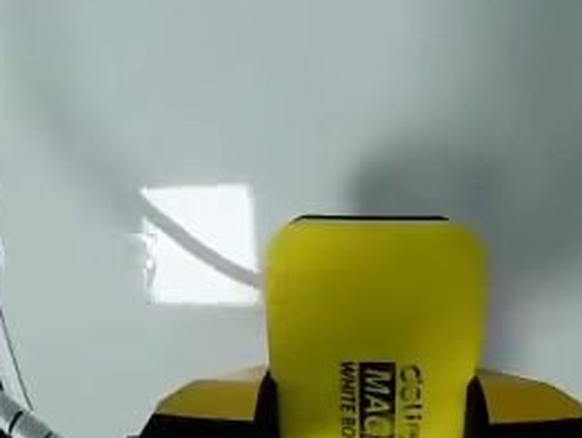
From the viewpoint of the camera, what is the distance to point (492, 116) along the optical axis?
0.15 m

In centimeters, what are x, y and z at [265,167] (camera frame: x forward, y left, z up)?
(16.3, 0.9, 1.8)

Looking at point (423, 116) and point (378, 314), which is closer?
point (378, 314)

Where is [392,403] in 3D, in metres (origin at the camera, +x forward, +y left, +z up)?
(0.095, -0.021, -0.041)

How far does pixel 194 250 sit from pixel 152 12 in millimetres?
90

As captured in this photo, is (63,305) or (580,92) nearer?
(580,92)

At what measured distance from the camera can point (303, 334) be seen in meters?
0.10

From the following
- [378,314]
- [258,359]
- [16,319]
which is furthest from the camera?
[16,319]

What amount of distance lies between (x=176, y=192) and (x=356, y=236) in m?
0.09

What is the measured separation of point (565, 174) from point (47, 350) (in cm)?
23.6

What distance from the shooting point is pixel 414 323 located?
0.09 meters

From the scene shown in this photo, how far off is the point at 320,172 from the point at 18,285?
153 millimetres

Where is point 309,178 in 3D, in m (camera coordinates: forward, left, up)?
(0.161, -0.006, 0.014)

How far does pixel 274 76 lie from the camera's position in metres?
0.16

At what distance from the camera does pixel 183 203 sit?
0.560 feet

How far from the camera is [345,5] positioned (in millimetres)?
147

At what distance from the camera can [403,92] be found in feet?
0.49

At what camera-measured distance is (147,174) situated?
17.1cm

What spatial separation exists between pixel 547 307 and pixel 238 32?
0.15 meters

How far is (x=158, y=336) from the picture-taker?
18.5cm

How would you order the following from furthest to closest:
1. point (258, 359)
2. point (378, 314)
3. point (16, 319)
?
point (16, 319) → point (258, 359) → point (378, 314)

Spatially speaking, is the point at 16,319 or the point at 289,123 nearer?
the point at 289,123

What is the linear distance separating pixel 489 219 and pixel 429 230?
7.2 centimetres
